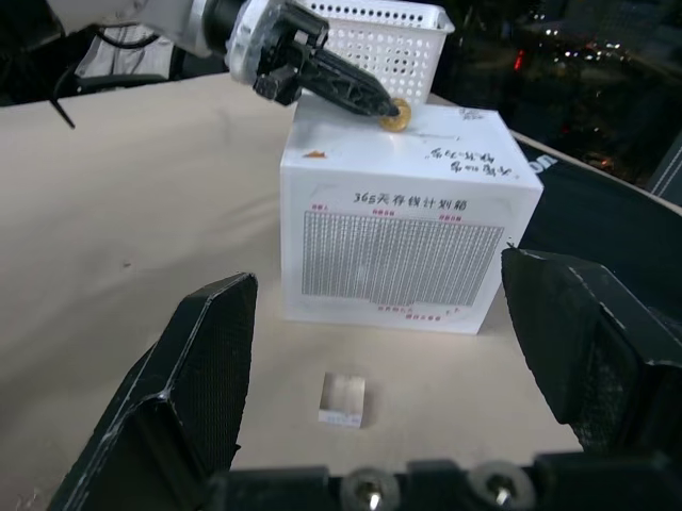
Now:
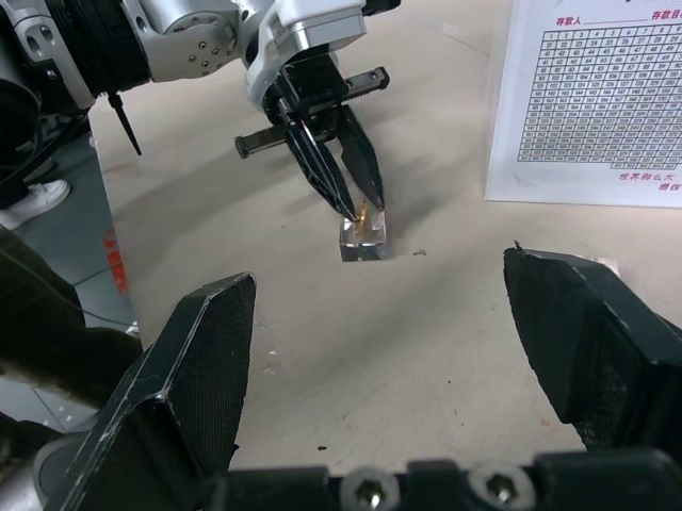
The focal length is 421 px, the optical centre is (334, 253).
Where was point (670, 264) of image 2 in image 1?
[415, 375]
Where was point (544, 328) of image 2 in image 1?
on the gripper
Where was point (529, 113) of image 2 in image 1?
[304, 261]
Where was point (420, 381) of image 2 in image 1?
hidden
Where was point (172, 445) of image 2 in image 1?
on the gripper
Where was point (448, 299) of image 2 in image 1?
hidden
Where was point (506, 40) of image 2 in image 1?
[282, 210]
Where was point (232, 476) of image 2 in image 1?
on the gripper
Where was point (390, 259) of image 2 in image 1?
hidden
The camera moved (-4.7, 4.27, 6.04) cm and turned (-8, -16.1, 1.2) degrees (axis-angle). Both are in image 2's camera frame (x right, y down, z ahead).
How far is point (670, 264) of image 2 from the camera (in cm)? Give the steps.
Same point in image 1: (415, 375)
Lens distortion: too large to triangulate
Depth by eye ≈ 25.0 cm
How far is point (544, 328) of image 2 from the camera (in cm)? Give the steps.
Same point in image 1: it moves with the camera, so can't triangulate
Depth by eye ≈ 8.2 cm
